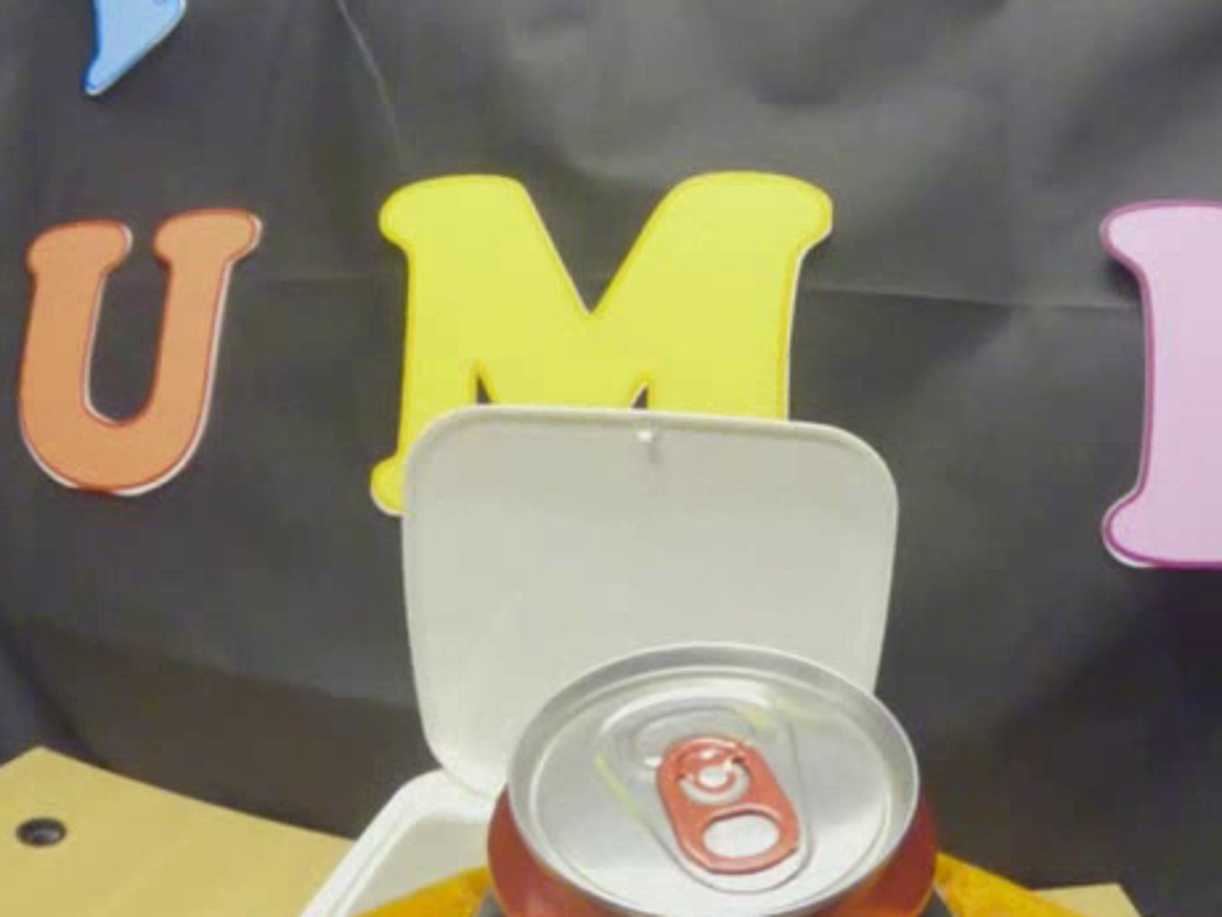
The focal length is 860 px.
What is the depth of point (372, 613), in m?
0.64
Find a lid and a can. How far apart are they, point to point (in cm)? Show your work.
Lid: pixel (624, 534), depth ≈ 31.2 cm
Can: pixel (706, 825), depth ≈ 10.1 cm
Offset in the image plane ≈ 4.6 cm
Depth offset = 31.2 - 10.1 = 21.1 cm
Distance = √(offset in the image plane² + depth offset²) = √(4.6² + 21.1²) = 21.6 cm
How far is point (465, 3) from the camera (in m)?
0.59
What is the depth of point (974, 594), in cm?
58.0
